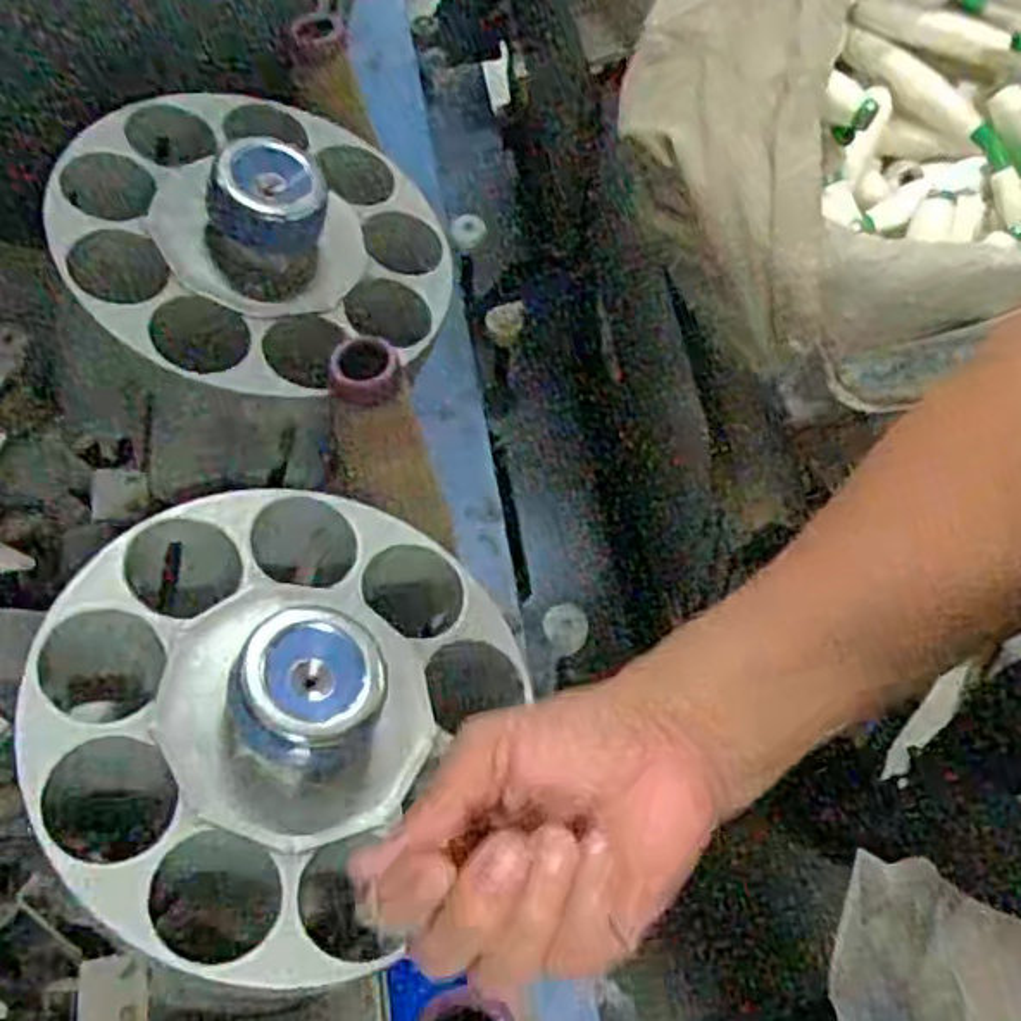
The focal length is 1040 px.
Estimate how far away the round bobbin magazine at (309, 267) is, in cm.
63.3
